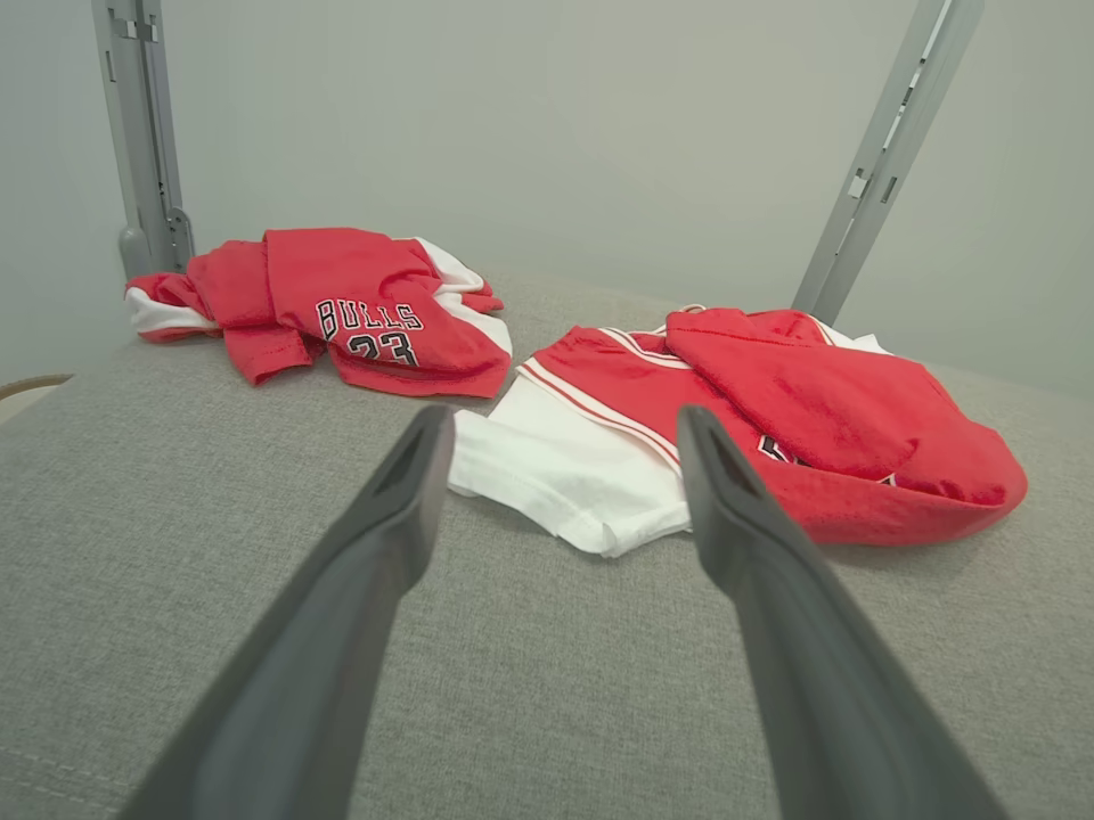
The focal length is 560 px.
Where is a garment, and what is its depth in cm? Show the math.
Location: (347, 292)
Endpoints: (125, 293), (500, 320)
Span in the image = √((500 - 125)² + (320 - 293)²) = 376 px
Actual span ≈ 24.0 cm
Distance = focal length · actual span / span in the image = 560 · 24.0 / 376 = 35.7 cm
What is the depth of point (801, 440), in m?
0.32
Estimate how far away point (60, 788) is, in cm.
16.8
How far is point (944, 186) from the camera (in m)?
0.74
